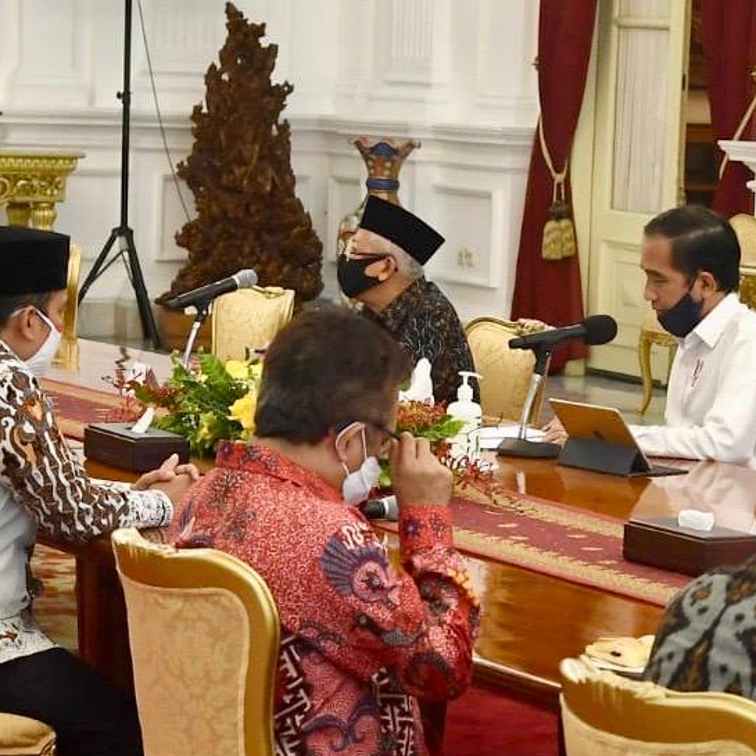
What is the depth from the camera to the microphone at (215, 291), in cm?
875.7
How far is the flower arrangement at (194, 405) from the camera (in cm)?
843.1
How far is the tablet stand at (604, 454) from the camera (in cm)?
892.0
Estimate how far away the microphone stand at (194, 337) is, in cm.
885.0
